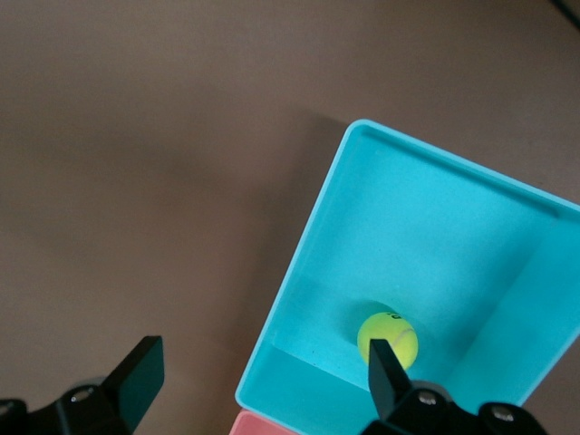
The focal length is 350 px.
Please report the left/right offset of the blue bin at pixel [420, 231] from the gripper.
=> Right by 15.0 centimeters.
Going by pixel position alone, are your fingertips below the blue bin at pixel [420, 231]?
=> Yes.
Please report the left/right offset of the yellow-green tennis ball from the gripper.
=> Right by 11.6 centimeters.
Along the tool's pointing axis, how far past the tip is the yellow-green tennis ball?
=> About 19.5 centimeters.
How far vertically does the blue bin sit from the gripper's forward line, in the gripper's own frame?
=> Up by 2.1 centimeters.
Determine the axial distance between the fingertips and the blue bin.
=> About 21.4 centimeters.
